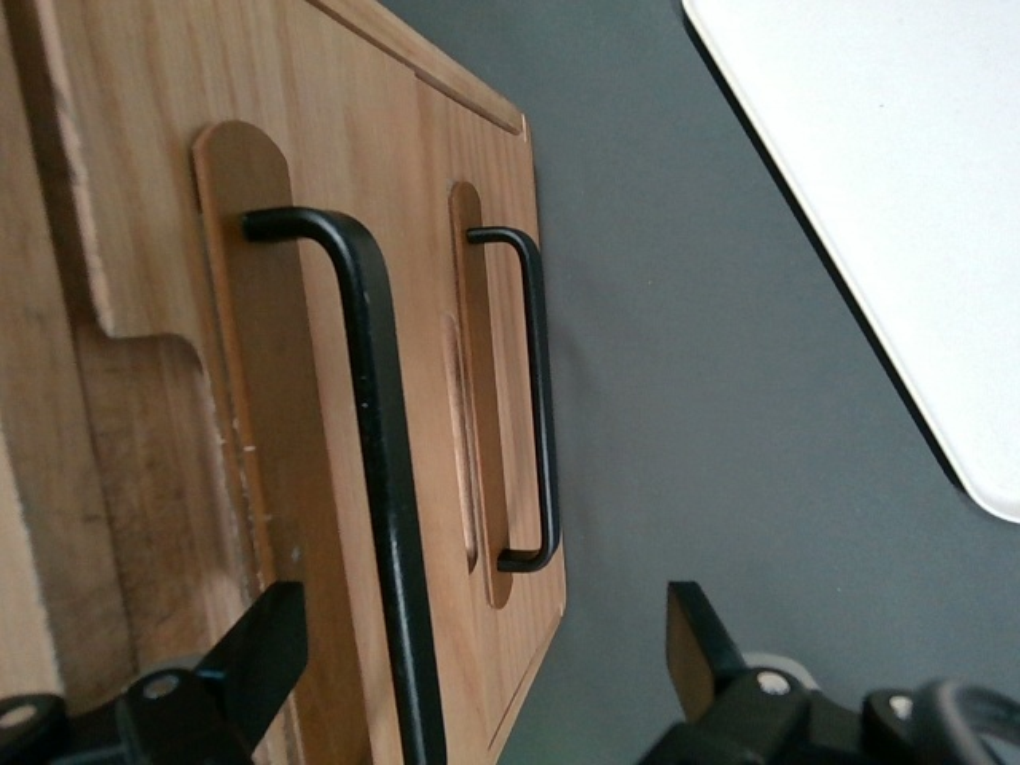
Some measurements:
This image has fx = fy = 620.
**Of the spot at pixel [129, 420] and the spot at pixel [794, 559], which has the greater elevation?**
spot at pixel [129, 420]

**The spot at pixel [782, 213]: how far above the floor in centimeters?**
0.0

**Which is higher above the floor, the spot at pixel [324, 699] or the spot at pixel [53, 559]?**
spot at pixel [53, 559]

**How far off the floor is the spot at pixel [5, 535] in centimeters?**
35.0

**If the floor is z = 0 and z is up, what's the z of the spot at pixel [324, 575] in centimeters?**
28.2

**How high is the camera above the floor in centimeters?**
41.1

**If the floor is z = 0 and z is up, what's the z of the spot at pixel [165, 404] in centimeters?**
31.7

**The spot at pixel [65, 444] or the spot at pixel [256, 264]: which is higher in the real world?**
spot at pixel [65, 444]

